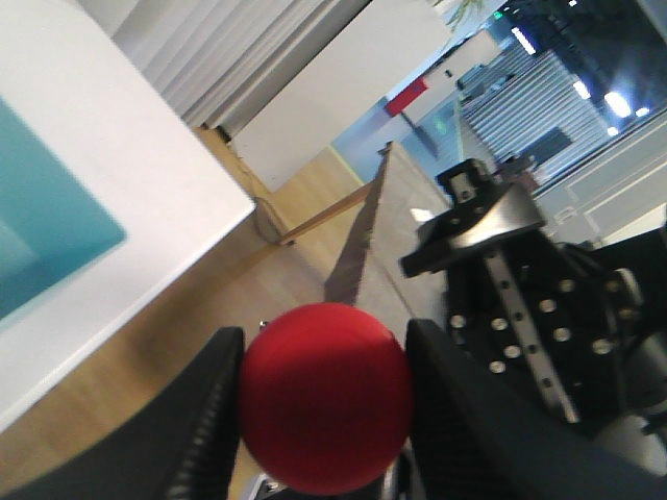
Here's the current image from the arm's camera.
The camera sees point (280, 94) at a depth of 249.0 cm.
Point (404, 366) sits 10.5 cm from the camera.
Going straight from point (328, 41) to point (128, 168) covers 186.2 cm.
The estimated depth of point (328, 41) from the camera is 239.9 cm.
The image puts point (128, 168) at a depth of 73.3 cm.
